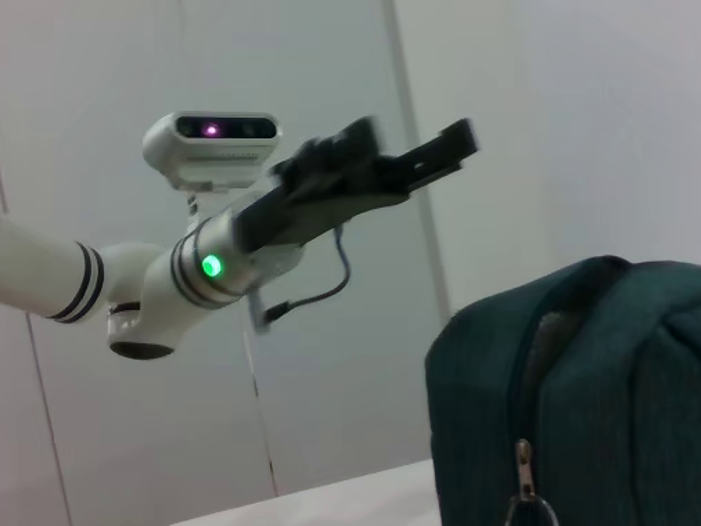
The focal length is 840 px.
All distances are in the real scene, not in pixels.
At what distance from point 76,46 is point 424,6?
25.21 inches

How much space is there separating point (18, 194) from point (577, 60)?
3.424ft

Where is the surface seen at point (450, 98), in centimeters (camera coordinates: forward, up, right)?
(142.4, 27.9, 17.0)

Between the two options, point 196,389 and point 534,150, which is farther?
point 196,389

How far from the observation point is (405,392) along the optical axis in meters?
1.66

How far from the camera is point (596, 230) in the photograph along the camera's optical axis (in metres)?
1.05

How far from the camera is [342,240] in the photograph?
1622 mm

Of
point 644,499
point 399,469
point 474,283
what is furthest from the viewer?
point 474,283

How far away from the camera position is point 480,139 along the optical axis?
1.33m

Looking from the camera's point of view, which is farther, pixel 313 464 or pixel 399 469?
pixel 313 464

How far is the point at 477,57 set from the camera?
1.28 m

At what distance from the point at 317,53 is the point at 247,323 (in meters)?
0.54

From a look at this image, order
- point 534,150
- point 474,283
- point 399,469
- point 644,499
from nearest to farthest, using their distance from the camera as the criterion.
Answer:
point 644,499, point 399,469, point 534,150, point 474,283

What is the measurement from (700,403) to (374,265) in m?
1.32

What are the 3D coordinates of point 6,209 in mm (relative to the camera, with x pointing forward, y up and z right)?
(1550, 99, -639)

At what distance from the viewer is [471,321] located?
0.38 metres

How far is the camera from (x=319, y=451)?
164.8 centimetres

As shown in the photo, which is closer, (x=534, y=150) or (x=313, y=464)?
(x=534, y=150)

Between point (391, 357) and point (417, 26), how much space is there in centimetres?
62.9

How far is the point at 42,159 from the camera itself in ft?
5.09

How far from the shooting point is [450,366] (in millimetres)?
372

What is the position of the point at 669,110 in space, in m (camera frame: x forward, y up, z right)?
(0.865, 0.156, 0.324)

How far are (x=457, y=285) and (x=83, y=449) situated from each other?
2.536 ft
